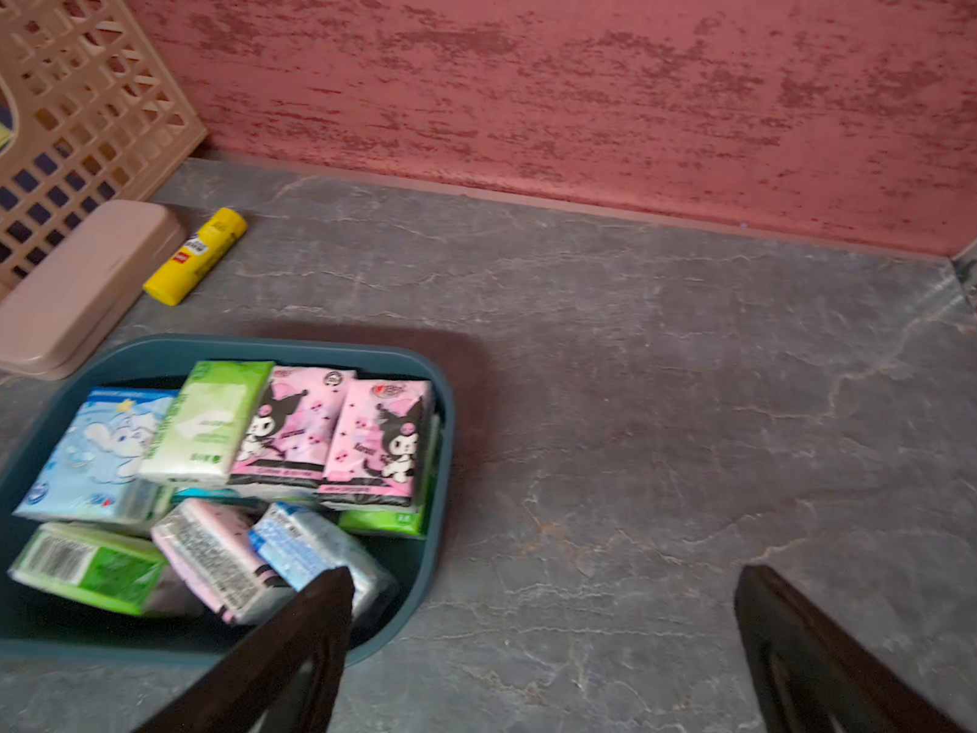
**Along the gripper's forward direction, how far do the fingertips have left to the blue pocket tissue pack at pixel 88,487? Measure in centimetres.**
11.0

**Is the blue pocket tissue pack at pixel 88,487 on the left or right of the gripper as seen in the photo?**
left

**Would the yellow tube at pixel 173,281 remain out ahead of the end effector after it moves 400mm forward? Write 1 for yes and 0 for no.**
0

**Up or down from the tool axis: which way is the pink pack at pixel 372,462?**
down

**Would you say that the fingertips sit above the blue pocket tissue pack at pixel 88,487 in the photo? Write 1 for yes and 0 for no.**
0

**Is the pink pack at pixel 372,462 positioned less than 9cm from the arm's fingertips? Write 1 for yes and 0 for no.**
0

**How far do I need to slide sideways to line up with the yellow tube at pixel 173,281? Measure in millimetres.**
left 316

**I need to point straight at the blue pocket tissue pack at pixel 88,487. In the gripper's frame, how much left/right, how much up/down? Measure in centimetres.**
left 25.3, then down 7.4

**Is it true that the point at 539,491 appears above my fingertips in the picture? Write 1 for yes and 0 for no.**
1

